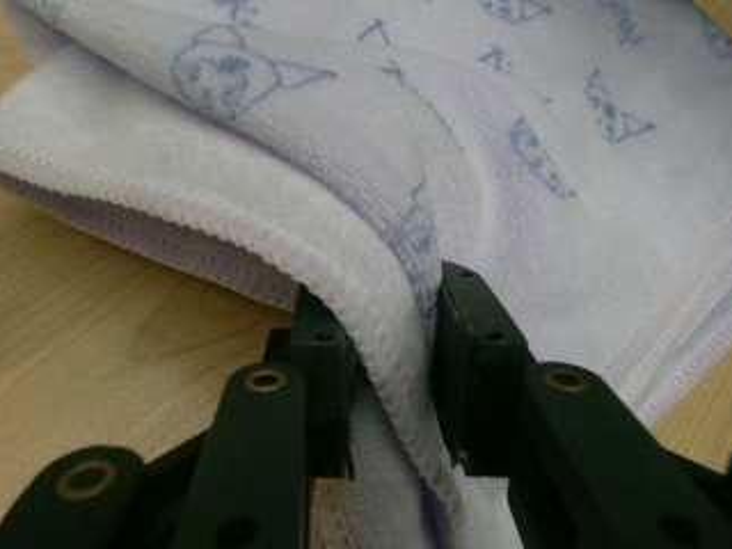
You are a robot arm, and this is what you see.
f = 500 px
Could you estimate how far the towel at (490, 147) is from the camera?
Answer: Approx. 0.126 m.
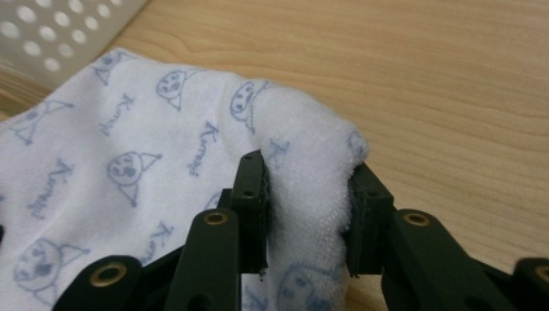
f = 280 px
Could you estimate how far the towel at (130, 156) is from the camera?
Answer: Approx. 0.139 m.
